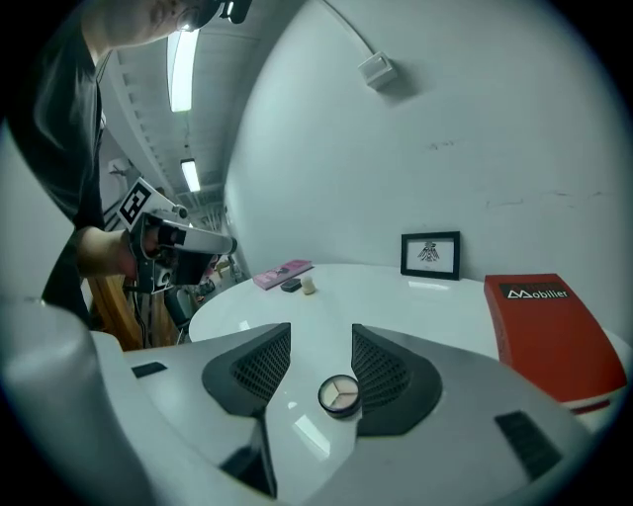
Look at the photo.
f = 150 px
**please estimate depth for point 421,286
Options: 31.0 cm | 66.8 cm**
31.0 cm

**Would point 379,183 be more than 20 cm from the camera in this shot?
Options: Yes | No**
Yes

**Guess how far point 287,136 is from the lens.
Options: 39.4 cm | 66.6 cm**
66.6 cm

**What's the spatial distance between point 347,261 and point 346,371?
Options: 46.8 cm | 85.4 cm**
46.8 cm

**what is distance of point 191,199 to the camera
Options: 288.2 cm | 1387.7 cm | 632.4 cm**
288.2 cm

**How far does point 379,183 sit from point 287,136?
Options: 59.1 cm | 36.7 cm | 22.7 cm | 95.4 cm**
59.1 cm

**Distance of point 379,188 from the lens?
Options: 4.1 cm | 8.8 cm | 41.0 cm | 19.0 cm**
41.0 cm

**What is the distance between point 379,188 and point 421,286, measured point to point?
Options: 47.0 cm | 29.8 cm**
29.8 cm

